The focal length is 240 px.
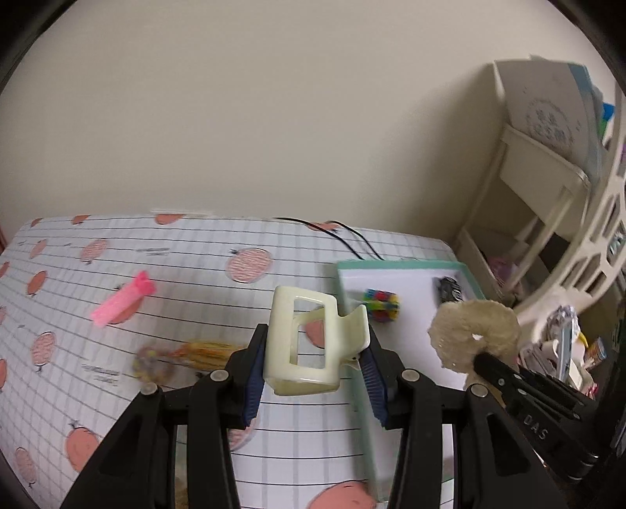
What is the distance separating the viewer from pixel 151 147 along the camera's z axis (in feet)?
1.156

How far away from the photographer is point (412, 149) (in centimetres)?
38.0

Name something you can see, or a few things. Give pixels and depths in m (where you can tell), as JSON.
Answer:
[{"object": "multicoloured small scrunchie", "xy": [381, 305], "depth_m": 0.267}, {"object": "beaded ring", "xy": [150, 361]}, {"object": "pink clip", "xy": [123, 300], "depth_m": 0.241}]

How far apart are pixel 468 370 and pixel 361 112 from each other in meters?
0.394

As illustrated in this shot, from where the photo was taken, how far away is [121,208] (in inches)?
17.11

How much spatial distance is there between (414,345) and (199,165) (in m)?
0.469

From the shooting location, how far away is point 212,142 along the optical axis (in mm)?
367

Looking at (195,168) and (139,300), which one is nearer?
(139,300)

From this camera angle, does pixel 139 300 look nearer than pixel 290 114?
Yes

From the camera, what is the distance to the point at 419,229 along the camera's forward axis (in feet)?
1.672

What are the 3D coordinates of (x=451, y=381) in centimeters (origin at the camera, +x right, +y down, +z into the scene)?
(17.1, 13.8, 23.7)

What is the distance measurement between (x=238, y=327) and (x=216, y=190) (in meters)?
0.303

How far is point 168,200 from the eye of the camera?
17.35 inches

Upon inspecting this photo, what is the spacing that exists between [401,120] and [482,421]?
43.7cm

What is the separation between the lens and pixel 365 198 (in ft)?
1.510

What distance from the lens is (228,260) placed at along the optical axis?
1.104 ft

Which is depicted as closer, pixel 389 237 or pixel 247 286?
pixel 247 286

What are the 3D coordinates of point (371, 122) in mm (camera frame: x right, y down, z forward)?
(103, -253, 349)
